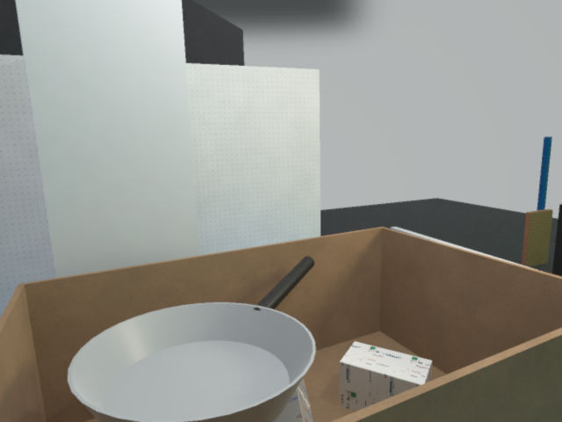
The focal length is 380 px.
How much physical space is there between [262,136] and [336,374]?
601 millimetres

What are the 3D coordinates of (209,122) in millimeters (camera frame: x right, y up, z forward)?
(-176, 217, 929)

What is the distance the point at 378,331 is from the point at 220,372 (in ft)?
1.478

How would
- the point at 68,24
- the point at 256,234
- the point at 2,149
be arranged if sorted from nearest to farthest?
the point at 68,24
the point at 2,149
the point at 256,234

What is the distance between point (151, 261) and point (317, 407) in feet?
1.088

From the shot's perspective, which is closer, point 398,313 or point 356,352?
point 356,352

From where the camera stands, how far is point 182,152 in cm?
56.7

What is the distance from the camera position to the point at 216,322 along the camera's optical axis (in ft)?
1.635

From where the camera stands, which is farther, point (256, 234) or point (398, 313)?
point (256, 234)

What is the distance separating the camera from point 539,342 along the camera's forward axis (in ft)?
1.040

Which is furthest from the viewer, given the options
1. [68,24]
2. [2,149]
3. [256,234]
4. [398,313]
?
[256,234]

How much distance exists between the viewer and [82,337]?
1.725 ft

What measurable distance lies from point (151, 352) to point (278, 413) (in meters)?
0.192

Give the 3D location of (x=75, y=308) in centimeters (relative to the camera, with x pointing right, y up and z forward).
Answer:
(-28.1, -13.2, 51.6)

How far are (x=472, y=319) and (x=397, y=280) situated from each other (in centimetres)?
16.1

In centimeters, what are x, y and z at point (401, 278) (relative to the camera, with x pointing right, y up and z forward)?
(22.4, -12.5, 70.1)

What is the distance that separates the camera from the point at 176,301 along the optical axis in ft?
1.894

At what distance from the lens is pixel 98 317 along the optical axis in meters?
0.532

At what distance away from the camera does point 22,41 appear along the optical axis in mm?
499

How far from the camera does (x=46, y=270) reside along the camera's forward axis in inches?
33.39

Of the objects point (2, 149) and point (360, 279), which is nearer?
point (360, 279)

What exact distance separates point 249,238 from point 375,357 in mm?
531

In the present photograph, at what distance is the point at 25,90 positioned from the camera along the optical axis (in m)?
0.780
